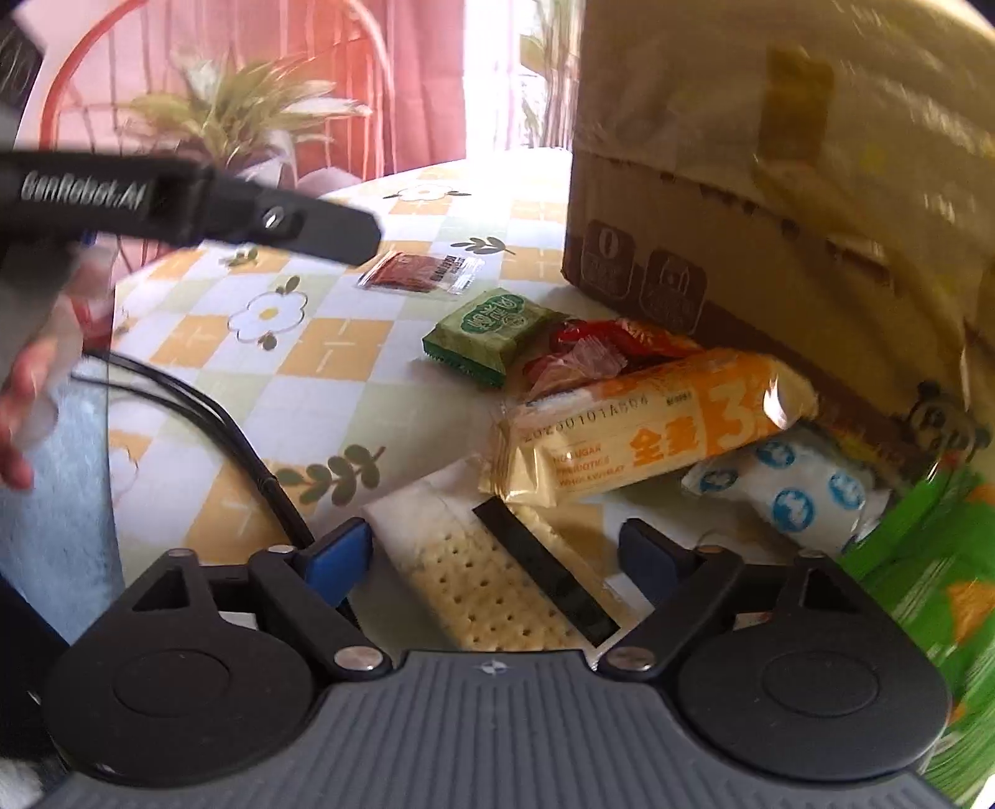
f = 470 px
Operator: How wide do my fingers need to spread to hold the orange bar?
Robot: 0.037 m
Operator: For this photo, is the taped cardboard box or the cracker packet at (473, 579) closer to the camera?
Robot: The cracker packet
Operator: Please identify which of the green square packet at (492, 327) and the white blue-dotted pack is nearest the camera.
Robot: The white blue-dotted pack
